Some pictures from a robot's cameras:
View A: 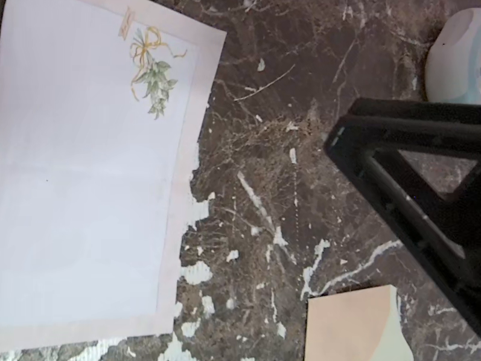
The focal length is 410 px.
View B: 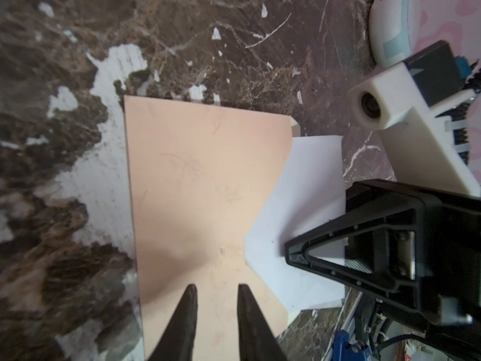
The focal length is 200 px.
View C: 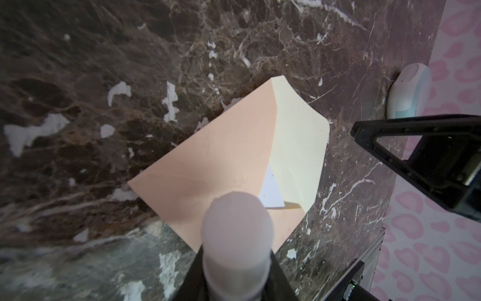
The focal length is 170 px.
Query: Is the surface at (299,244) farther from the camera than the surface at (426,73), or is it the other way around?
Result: surface at (426,73)
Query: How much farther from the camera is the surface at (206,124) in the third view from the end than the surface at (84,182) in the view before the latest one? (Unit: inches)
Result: 7.3
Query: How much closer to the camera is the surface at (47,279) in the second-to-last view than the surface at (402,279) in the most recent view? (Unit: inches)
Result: 19.0
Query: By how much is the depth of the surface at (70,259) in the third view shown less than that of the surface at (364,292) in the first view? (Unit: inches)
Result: 12.8
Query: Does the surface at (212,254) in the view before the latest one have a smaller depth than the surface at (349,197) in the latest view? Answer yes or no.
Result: yes
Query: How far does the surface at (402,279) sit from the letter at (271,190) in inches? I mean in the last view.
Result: 29.4
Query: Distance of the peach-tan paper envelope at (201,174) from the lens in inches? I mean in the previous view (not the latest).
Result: 4.5
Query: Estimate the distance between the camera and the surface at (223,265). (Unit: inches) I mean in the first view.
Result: 10.9
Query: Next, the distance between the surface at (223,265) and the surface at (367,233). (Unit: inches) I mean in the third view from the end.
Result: 7.1
